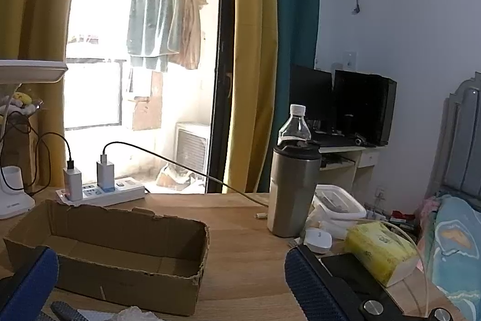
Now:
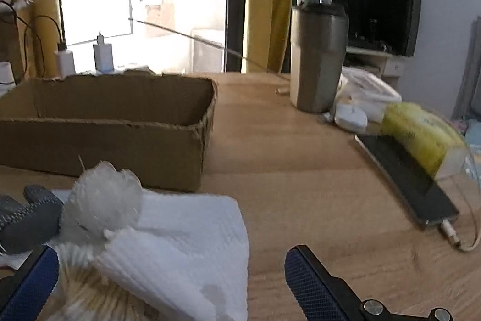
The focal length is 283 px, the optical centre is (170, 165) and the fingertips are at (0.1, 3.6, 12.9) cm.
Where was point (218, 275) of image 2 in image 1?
out of view
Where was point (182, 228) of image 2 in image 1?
out of view
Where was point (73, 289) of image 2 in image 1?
out of view
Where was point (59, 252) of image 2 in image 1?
out of view
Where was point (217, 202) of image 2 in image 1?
out of view
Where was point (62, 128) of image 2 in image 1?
[88, 267]
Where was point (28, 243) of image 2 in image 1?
out of view
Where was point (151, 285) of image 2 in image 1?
out of view
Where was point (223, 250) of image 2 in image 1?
out of view
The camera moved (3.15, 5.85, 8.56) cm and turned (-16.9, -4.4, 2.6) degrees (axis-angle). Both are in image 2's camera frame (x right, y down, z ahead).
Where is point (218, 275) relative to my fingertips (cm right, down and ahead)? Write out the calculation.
In image 1: out of view, so can't triangulate
Depth ≈ 15.6 cm
Right of the camera ≈ 2.8 cm
Down from the camera ≈ 6.5 cm
From the fingertips = (right, down, depth) − fingertips = (2.8, 6.5, 15.6) − (0.1, 3.6, 12.9) = (2.7, 2.9, 2.7) cm
If I closed now, would that point be between the fingertips? no
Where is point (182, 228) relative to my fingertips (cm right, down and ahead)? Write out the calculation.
In image 1: out of view, so can't triangulate
Depth ≈ 17.5 cm
Right of the camera = (x − centre x) × depth ÷ focal length = (182 − 170) × 17.5 ÷ 283 = 0.7 cm
Down from the camera = (y − centre y) × depth ÷ focal length = (228 − 165) × 17.5 ÷ 283 = 3.9 cm
From the fingertips = (right, down, depth) − fingertips = (0.7, 3.9, 17.5) − (0.1, 3.6, 12.9) = (0.6, 0.3, 4.6) cm
If I closed now, would that point be between the fingertips? no
